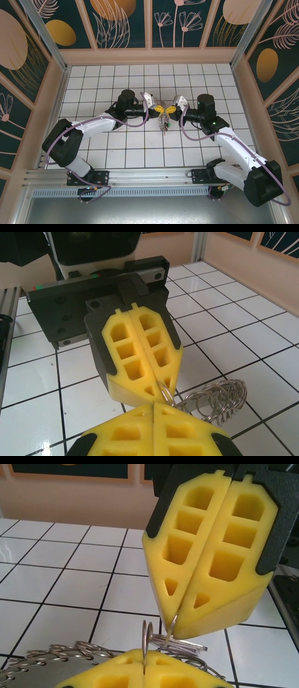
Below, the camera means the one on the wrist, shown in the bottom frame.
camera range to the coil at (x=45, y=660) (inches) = 12
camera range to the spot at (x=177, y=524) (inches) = 4
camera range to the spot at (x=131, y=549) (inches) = 21
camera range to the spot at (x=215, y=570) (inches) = 4
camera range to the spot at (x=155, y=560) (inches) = 4
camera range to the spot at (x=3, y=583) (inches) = 16
